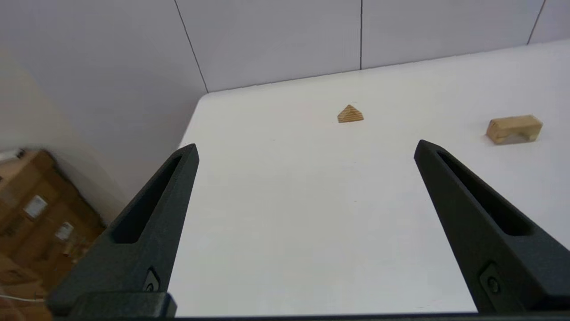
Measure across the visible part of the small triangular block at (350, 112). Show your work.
Real span ~ 4.1 cm
Opposite edges: (339, 114), (360, 112)
Span in the image = sqrt((360 - 339)**2 + (114 - 112)**2) = 21 px
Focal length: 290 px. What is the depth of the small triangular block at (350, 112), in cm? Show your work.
Depth = focal length * real span / span in the image = 290 * 4.1 / 21 = 56.6 cm
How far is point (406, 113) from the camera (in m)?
0.54
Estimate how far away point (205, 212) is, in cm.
42.8
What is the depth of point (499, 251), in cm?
7.2
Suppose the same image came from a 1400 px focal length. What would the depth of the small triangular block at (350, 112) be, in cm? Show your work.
Depth = focal length * real span / span in the image = 1400 * 4.1 / 21 = 273.3 cm
